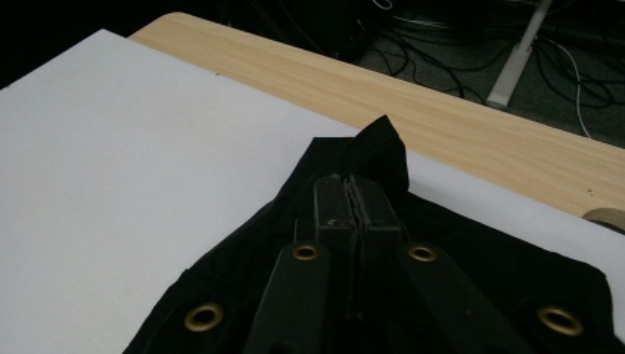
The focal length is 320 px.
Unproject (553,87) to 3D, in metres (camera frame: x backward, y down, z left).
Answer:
(-1.179, -0.331, -0.895)

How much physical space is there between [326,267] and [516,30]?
5.439 ft

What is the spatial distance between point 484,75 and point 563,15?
0.435 meters

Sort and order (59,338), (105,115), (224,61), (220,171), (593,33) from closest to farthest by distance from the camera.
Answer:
(59,338), (220,171), (105,115), (224,61), (593,33)

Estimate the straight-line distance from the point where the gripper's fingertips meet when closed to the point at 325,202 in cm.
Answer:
2.3

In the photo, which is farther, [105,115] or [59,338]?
[105,115]

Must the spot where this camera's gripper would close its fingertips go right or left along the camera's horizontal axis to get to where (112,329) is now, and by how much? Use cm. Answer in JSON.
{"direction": "left", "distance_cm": 12.3}

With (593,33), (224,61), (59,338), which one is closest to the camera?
(59,338)

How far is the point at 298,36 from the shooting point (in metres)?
1.312

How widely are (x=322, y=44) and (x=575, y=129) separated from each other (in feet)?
3.137

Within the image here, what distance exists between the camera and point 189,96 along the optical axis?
306mm

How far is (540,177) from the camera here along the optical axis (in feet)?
0.789

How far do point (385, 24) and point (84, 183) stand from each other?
4.910 feet

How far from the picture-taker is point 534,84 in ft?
3.928

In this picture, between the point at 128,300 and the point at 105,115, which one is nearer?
the point at 128,300

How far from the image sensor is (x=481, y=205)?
0.686ft

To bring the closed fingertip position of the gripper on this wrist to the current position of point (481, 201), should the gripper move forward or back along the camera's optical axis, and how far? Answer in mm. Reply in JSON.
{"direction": "forward", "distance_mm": 99}

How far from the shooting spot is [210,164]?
9.97 inches

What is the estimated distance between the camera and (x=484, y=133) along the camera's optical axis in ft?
0.886

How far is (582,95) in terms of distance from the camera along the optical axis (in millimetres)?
1142

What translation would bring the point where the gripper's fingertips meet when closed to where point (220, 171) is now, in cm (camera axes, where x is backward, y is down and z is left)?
(-13.5, -1.0, 8.0)

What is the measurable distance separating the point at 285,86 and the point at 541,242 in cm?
25.6

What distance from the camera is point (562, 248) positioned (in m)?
0.188

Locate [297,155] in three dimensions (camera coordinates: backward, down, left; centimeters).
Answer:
(-24.8, -1.6, 1.2)

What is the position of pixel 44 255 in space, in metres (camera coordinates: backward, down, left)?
(-0.219, 0.054, 0.184)

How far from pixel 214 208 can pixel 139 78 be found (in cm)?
19.7
